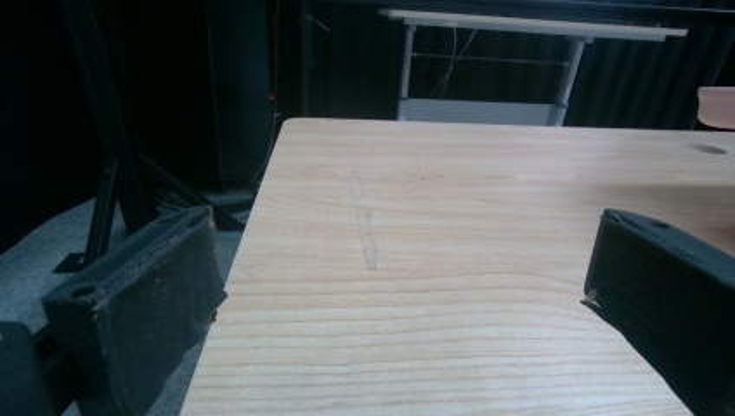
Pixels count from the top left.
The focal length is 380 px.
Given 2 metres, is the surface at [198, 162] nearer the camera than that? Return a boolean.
true
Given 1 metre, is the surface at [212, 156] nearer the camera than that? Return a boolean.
false
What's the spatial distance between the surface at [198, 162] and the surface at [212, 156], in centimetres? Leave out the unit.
5.5
